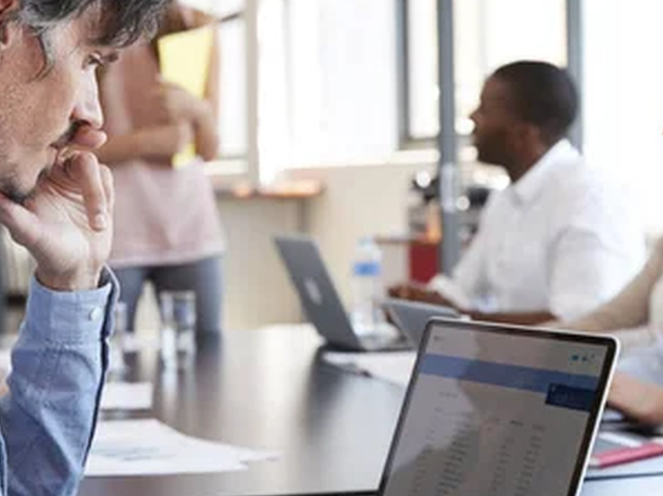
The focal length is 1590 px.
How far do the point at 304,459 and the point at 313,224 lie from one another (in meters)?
7.70

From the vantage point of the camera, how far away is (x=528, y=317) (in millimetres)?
3758

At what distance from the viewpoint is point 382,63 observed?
30.9 ft

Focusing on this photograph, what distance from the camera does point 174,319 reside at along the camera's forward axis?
3322mm

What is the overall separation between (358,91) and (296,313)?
1.42 meters

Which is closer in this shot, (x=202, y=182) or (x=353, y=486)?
(x=353, y=486)

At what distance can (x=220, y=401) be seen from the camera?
264cm

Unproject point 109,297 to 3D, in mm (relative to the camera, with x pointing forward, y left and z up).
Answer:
(1533, 215, -48)

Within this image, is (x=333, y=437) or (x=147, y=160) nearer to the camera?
(x=333, y=437)

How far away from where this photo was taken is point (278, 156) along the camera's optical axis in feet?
35.1

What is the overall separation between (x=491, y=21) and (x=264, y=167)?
2918 millimetres

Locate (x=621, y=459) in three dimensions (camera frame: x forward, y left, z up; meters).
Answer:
(1.99, -0.36, -0.26)

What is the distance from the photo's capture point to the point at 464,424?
1.45 meters

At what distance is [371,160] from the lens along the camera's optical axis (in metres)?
9.25

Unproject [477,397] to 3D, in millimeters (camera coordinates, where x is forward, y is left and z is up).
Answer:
(1449, -133, -136)

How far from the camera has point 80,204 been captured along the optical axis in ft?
5.05

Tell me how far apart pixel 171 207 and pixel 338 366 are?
2.28 ft

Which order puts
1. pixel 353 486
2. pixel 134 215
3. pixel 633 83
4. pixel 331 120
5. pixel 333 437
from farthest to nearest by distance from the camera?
pixel 331 120 → pixel 633 83 → pixel 134 215 → pixel 333 437 → pixel 353 486

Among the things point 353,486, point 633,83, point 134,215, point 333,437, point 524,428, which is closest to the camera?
point 524,428

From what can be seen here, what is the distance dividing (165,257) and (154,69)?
1.46 feet

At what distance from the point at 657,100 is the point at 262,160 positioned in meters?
4.45

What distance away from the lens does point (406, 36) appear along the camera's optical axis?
8896mm

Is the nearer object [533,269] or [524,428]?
[524,428]
